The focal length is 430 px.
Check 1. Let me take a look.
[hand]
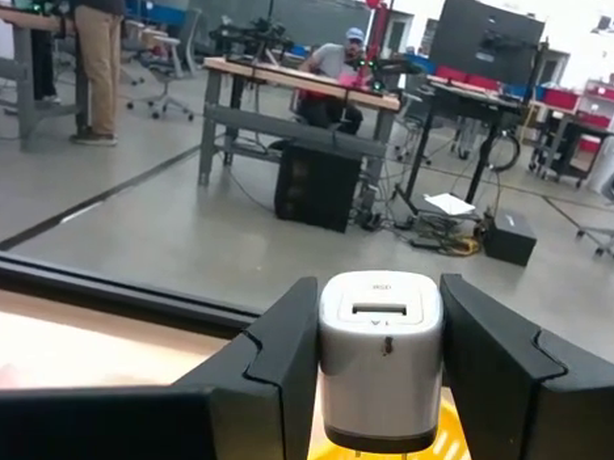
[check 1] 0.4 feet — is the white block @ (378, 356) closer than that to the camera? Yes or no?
Yes

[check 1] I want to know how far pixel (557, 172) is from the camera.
Approx. 15.9 feet

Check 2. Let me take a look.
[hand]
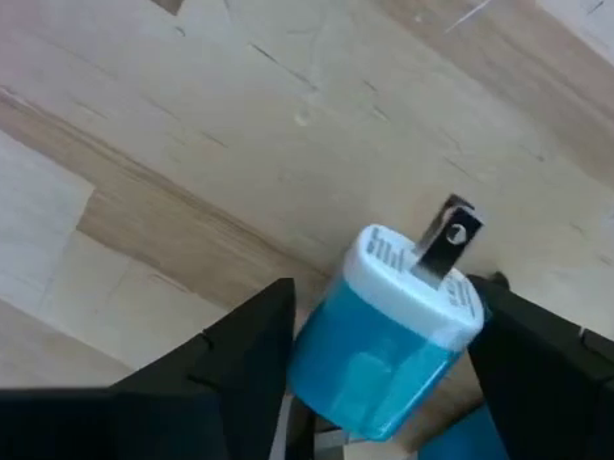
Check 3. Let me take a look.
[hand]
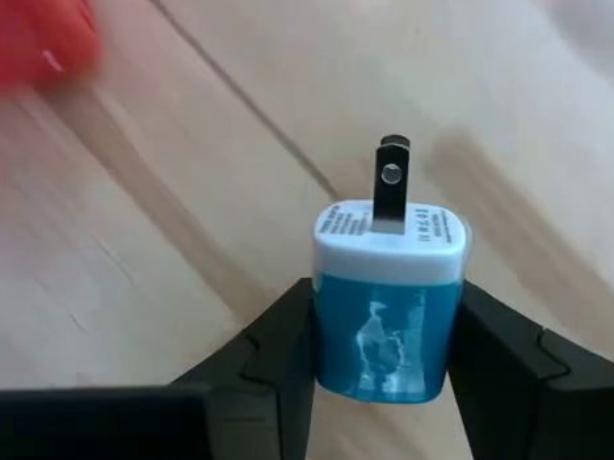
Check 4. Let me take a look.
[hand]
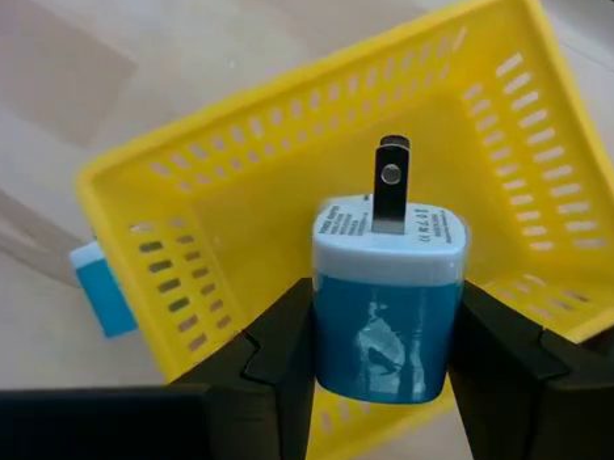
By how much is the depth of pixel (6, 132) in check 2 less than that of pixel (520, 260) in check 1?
8.9 feet

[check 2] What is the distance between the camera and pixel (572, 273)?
Approx. 0.3 feet

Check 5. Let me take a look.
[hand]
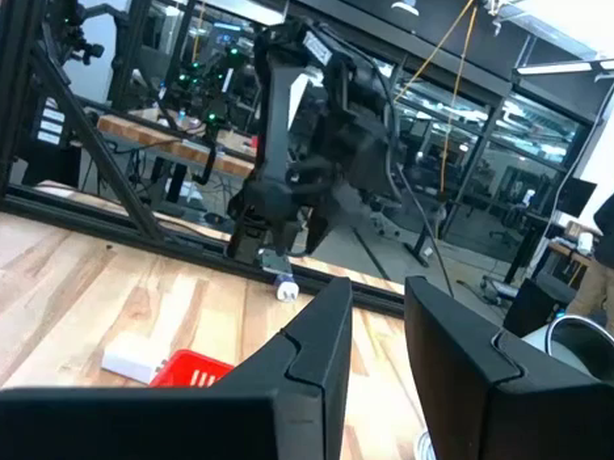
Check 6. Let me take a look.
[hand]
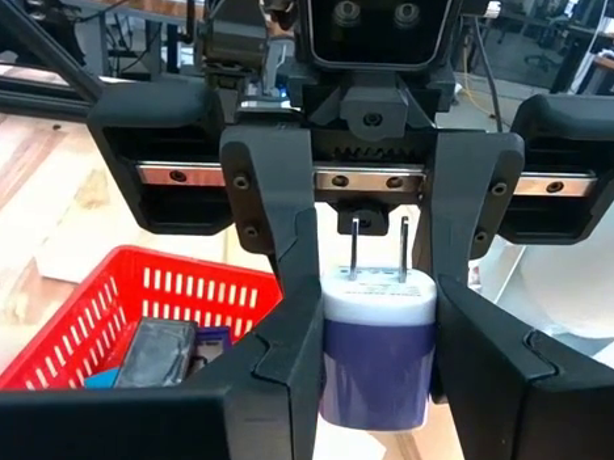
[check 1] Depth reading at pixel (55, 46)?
Approx. 10.4 feet

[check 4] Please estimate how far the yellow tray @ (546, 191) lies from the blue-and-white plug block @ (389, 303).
Approx. 0.4 feet

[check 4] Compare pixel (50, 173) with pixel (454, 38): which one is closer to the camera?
Pixel (454, 38)

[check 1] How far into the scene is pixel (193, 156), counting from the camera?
Approx. 11.4 feet

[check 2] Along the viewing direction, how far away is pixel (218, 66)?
Approx. 0.3 feet

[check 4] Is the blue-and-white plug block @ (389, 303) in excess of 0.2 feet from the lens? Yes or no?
Yes

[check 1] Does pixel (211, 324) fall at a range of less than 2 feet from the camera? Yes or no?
Yes

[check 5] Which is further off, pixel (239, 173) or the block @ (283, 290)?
Pixel (239, 173)

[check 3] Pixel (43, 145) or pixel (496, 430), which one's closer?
Pixel (496, 430)

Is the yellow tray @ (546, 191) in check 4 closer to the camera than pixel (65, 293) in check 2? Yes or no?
No

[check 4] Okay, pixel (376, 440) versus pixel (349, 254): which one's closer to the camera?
Pixel (349, 254)

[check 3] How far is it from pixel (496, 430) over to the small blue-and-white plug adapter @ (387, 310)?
Approx. 0.1 feet

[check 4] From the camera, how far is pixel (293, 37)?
Approx. 0.6 feet

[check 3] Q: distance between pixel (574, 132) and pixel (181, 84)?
Approx. 0.4 feet

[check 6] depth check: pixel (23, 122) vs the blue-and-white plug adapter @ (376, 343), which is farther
Pixel (23, 122)

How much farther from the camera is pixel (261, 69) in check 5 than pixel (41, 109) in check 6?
0.5 feet

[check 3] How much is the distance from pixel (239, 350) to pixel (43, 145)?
Approx. 0.3 feet

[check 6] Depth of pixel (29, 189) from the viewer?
Approx. 1.4 feet

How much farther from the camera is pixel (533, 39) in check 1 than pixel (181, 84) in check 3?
8.1 feet

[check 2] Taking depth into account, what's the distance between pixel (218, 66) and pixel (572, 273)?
Approx. 0.3 feet

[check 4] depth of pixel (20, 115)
Approx. 0.6 feet

